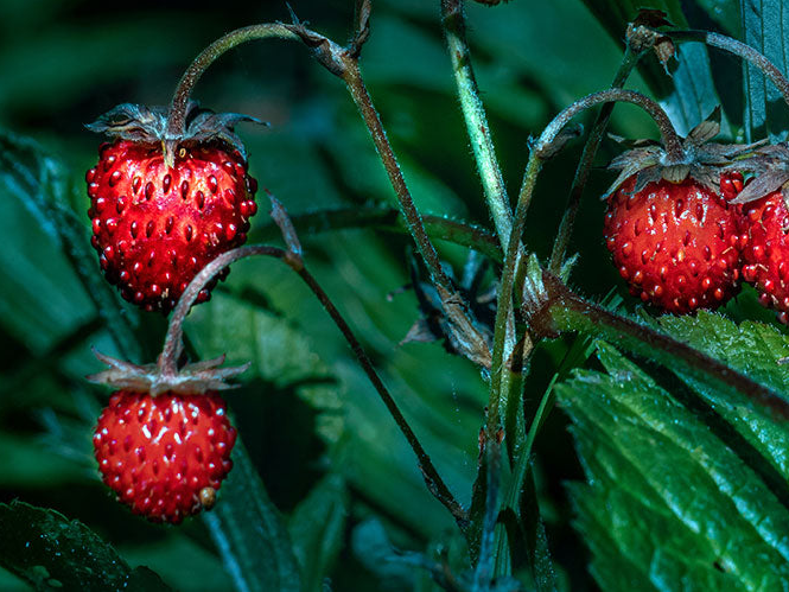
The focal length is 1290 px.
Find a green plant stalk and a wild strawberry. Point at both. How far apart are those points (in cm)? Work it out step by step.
Green plant stalk: pixel (507, 312), depth ≈ 9.2 cm
Wild strawberry: pixel (166, 199), depth ≈ 9.5 cm
Difference across the image ≈ 2.6 cm
Depth difference = 9.5 - 9.2 = 0.3 cm
Straight-line distance = sqrt(difference across the image^2 + depth difference^2) = sqrt(2.6^2 + 0.3^2) = 2.6 cm
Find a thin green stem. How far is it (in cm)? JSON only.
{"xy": [469, 87], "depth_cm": 10.2}
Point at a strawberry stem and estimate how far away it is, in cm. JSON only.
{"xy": [337, 319], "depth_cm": 9.3}
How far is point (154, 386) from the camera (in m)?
0.094
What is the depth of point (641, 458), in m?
0.091
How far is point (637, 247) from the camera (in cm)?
9.4
